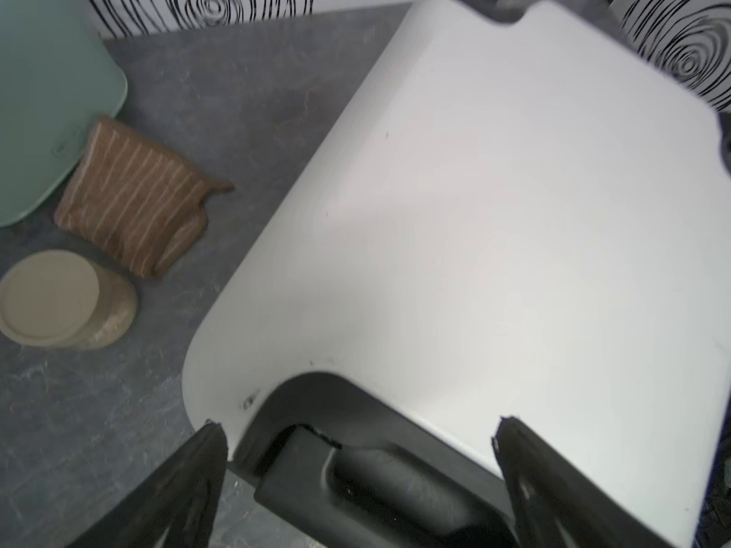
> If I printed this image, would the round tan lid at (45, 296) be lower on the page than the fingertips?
Nope.
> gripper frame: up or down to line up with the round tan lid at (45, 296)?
You'd move down.
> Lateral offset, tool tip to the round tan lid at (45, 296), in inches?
Approximately 10.6 inches left.
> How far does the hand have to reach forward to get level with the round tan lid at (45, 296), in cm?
16.6 centimeters.
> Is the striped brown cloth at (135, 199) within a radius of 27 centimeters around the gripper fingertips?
nope
